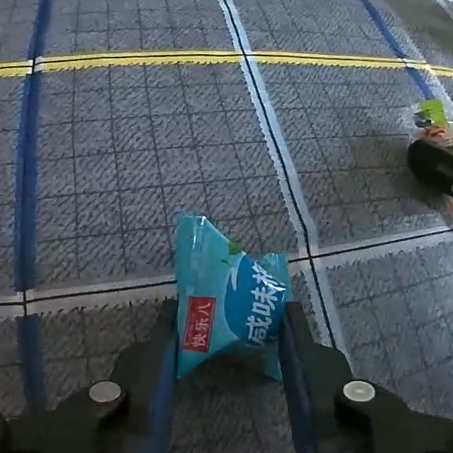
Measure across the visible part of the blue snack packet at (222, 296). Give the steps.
Physical size ≈ 3.0 cm
Endpoints: (177, 295), (288, 298)
Apparent size = √((288 - 177)² + (298 - 295)²) = 111 px
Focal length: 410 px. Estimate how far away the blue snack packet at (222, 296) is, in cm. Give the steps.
Distance from the camera = focal length · physical size / apparent size = 410 · 3.0 / 111 = 11.1 cm
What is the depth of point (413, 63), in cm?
23.1
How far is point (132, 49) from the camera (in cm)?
18.4
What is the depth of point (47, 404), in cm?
10.8
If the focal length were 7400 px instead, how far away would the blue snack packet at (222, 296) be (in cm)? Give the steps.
Distance from the camera = focal length · physical size / apparent size = 7400 · 3.0 / 111 = 200.0 cm
